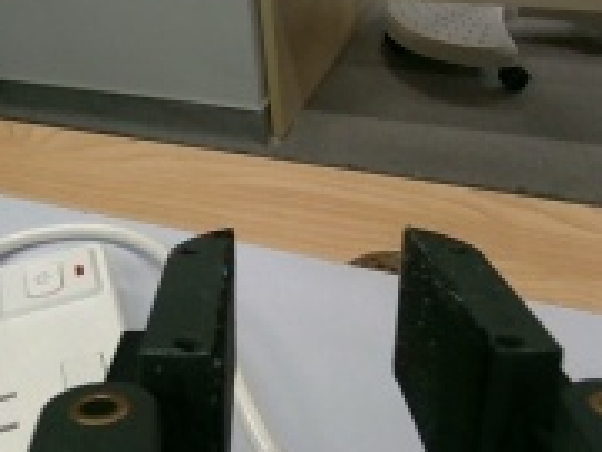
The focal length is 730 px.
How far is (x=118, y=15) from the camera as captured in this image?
4.904ft

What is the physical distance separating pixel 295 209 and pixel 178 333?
29.9 centimetres

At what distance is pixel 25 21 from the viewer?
61.69 inches

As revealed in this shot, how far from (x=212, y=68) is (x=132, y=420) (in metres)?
1.489

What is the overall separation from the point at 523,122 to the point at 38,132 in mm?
1303

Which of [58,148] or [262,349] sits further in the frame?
[58,148]

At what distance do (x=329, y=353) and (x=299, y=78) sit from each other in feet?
4.587

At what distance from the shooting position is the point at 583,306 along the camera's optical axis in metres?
0.310

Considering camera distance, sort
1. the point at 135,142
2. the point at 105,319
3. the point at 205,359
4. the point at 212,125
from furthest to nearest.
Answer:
the point at 212,125 > the point at 135,142 > the point at 105,319 > the point at 205,359

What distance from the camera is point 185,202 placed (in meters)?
0.387

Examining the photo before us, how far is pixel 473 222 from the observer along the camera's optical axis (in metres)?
0.360

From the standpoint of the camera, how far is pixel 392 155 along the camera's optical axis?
59.47 inches

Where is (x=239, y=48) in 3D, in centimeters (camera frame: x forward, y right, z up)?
(146.2, -12.6, 35.5)

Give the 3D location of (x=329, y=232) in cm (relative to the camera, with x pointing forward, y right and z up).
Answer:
(36.0, 1.3, -0.3)

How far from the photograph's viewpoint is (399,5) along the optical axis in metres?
1.863

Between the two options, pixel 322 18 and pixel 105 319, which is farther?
pixel 322 18

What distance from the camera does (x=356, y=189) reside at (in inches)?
15.26

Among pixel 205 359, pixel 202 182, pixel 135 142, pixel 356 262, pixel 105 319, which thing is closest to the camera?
pixel 205 359

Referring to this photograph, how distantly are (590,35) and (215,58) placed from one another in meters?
1.007

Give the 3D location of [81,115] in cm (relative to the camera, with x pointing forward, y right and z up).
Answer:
(165.8, -50.7, 25.5)

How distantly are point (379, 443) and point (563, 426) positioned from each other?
0.576 feet

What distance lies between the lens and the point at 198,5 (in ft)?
4.697

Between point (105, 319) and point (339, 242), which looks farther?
point (339, 242)
